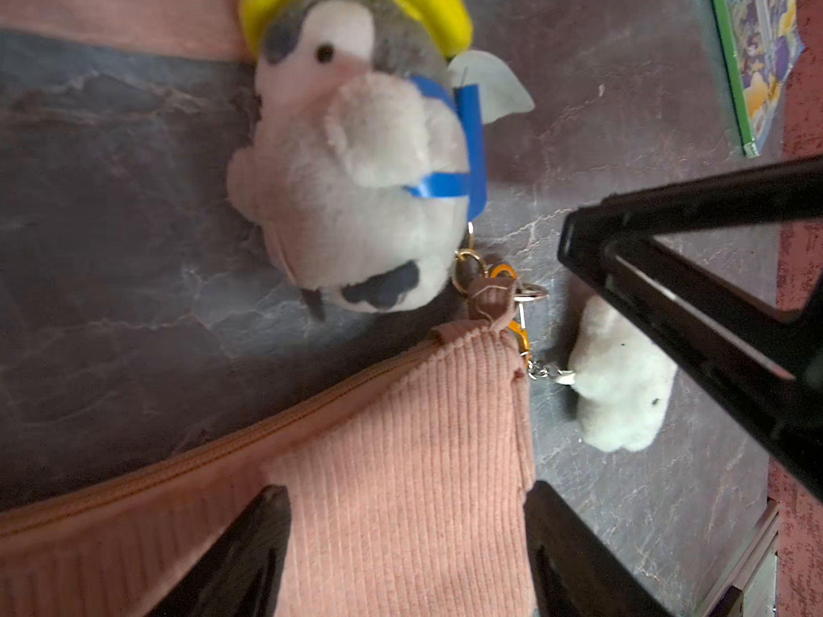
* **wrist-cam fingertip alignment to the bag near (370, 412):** 12 mm left, 2 mm up
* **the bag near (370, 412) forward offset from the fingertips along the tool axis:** 28 mm
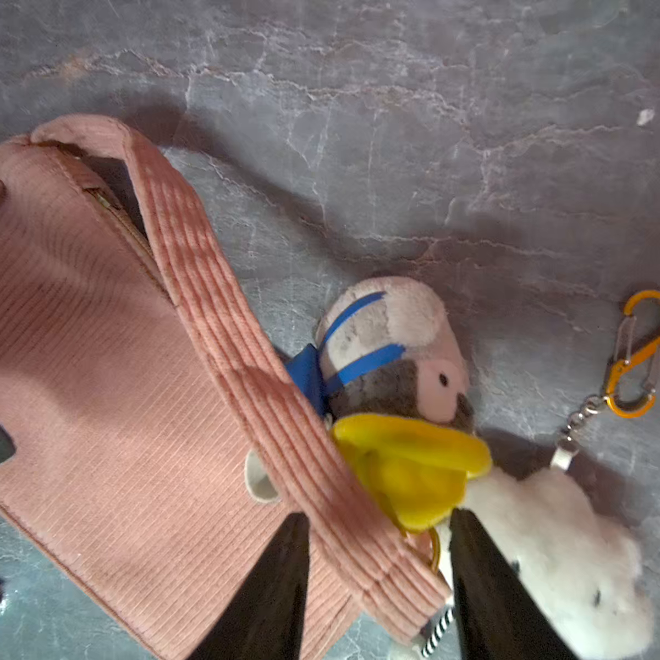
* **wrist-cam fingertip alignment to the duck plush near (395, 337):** 6 mm right, 28 mm up
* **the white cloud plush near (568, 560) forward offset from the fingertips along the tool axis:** 30 mm
